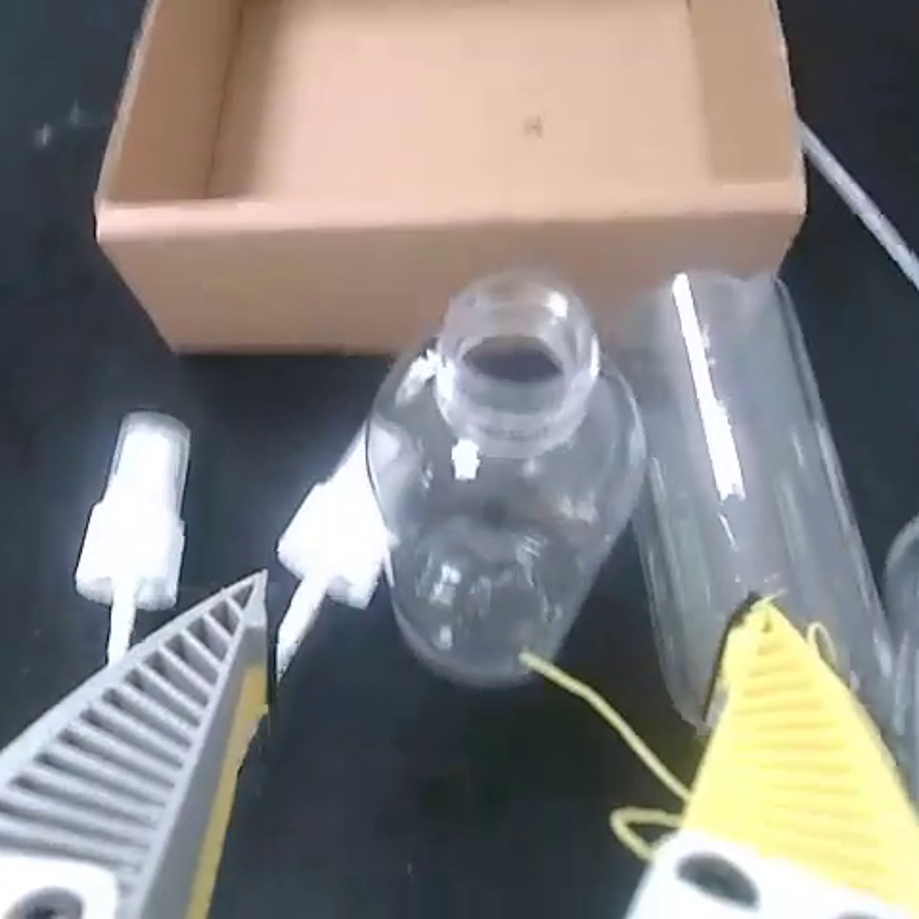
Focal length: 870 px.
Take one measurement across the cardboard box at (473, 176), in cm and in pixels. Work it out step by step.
True size ≈ 15.3 cm
Endpoints: (102, 176), (801, 176)
Apparent size = 801 - 102 = 699 px
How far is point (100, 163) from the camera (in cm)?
30.2
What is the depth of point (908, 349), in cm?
22.3
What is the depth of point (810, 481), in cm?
16.8
